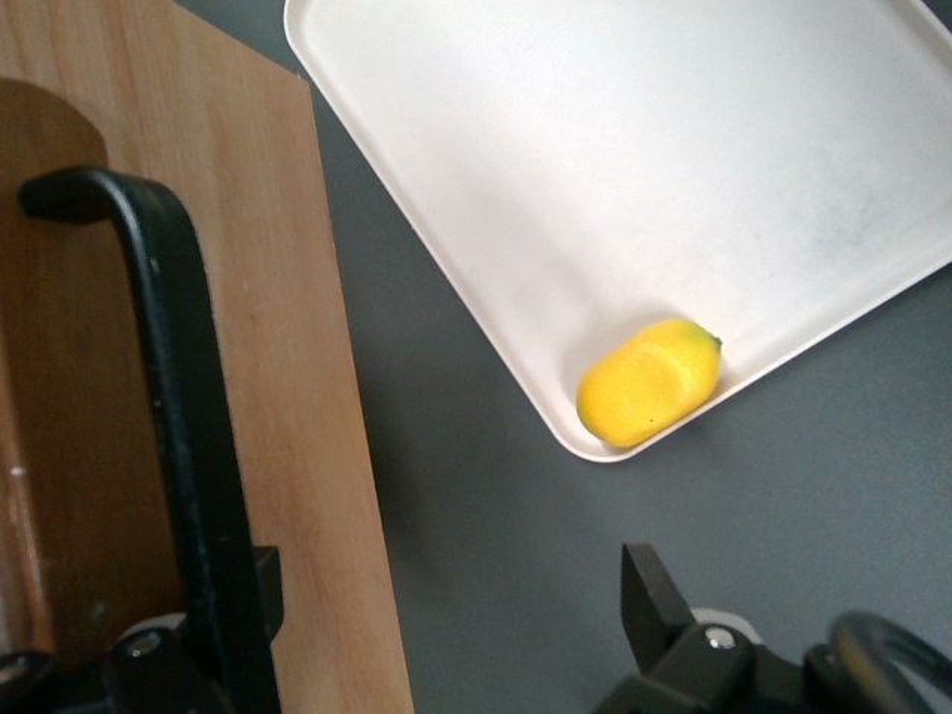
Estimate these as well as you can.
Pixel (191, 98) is 21.3 cm above the work surface.
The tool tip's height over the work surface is 20.9 cm.
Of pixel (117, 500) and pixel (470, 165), pixel (117, 500) is higher.
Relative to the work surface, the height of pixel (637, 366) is 4.6 cm.
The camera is 34.3 cm above the work surface.
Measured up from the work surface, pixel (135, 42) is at 22.9 cm.
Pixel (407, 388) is 0.0 cm above the work surface.
